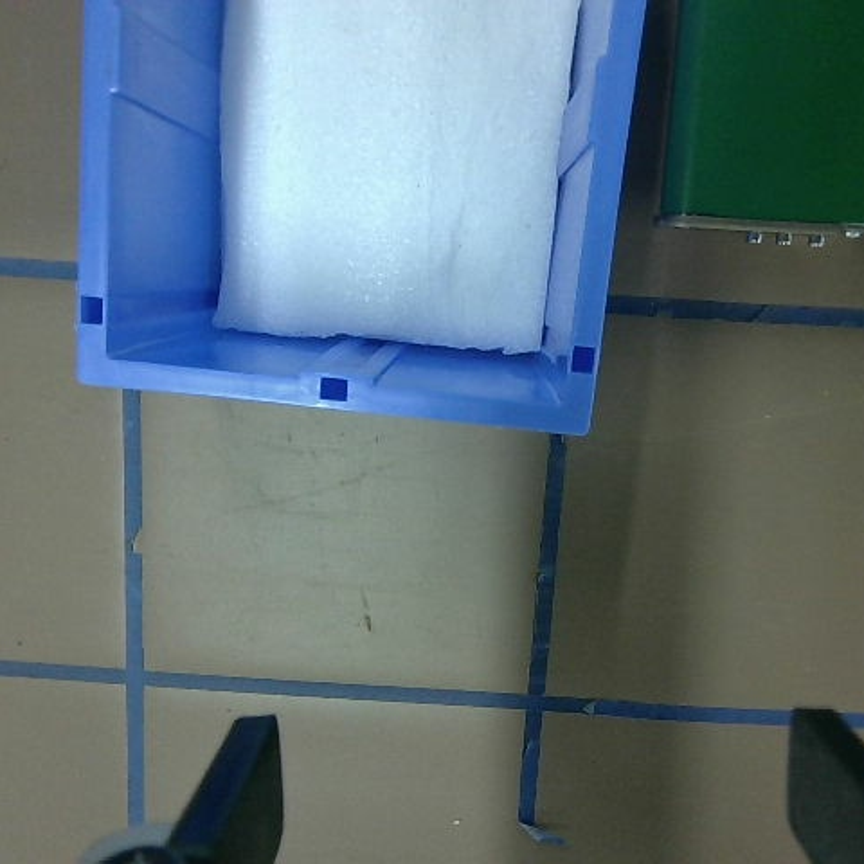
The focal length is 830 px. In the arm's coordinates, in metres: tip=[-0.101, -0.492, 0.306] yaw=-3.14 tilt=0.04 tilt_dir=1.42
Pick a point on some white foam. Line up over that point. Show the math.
White foam: pixel (393, 126)
Spot straight below the gripper: (493, 455)
Error right in the picture ≈ -0.047 m
Error up in the picture ≈ 0.169 m
Picture right, in the arm's axes = (cos(yaw), sin(yaw)) = (cos(-3.14), sin(-3.14)) = (-1.000, -0.002)
Picture up, in the arm's axes = (-sin(yaw), cos(yaw)) = (0.002, -1.000)
Move = error right * picture right + error up * picture up = -0.047 * (-1.000, -0.002) + 0.169 * (0.002, -1.000) = (0.047, -0.169) m
Goal = tip + move = (-0.101, -0.492) + (0.047, -0.169) = (-0.054, -0.661) m
Length of the move = sqrt(0.047^2 + (-0.169)^2) = 0.175 m
Already lined up (within 0.02 m)? 0.175 >= 0.02, so no
